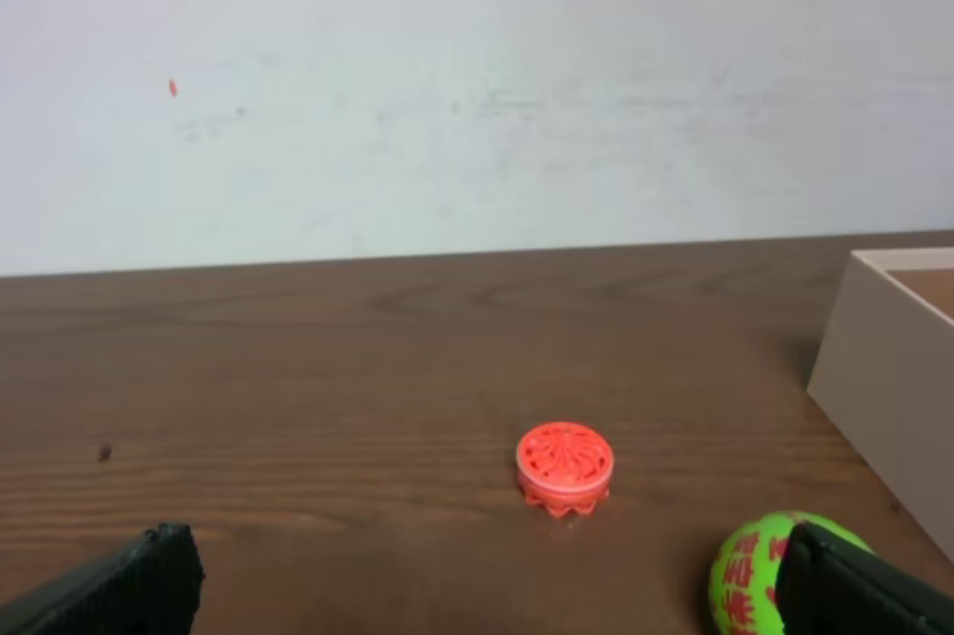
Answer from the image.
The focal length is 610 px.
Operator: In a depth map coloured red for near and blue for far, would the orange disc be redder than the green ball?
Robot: No.
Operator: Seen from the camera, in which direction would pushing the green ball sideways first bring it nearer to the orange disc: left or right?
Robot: Left.
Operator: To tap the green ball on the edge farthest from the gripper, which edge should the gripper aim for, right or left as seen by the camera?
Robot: Right.
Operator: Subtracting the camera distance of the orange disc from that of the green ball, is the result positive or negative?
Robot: Negative.
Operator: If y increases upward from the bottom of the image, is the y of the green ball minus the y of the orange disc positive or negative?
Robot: Negative.
